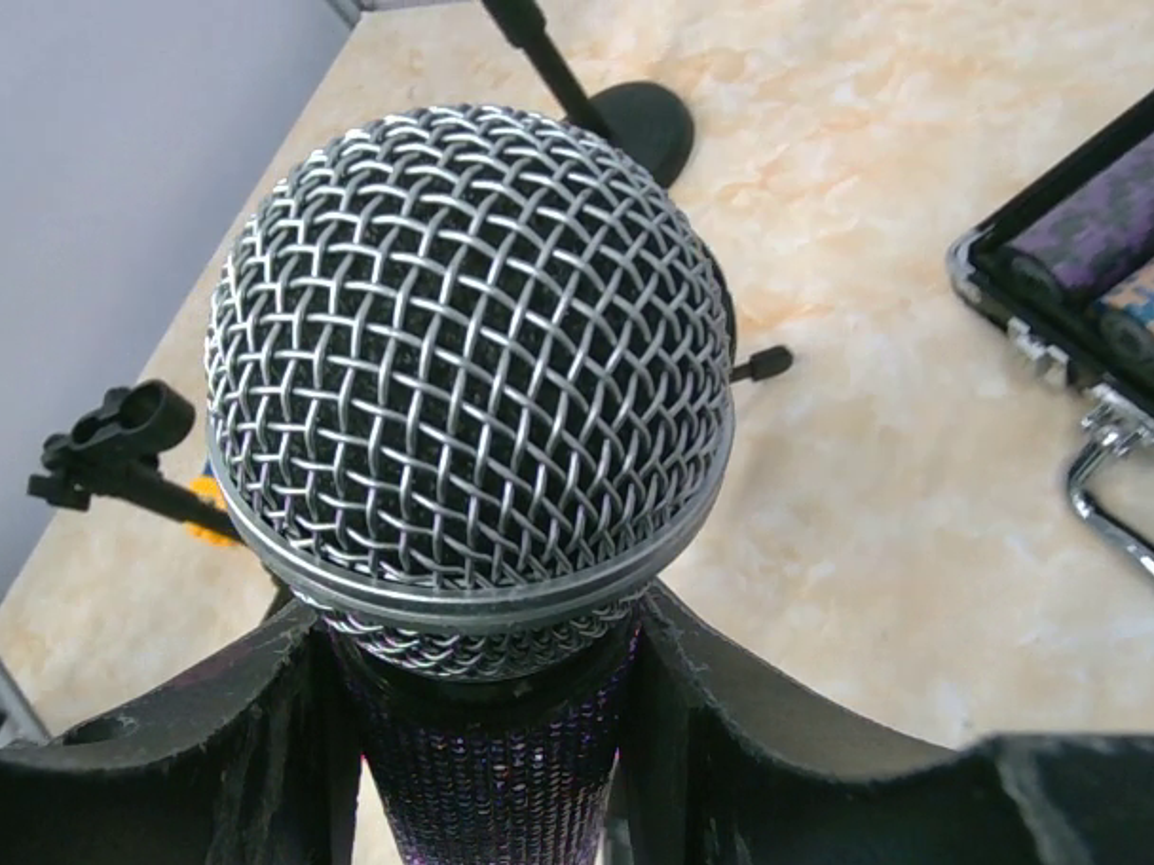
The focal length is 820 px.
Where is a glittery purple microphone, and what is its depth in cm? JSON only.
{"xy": [467, 342], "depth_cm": 6.9}
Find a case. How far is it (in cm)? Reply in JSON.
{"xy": [1151, 422], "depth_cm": 28.4}
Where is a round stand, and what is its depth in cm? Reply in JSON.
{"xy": [648, 118], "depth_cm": 51.4}
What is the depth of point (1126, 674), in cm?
28.9
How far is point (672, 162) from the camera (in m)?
0.499
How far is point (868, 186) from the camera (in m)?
0.428
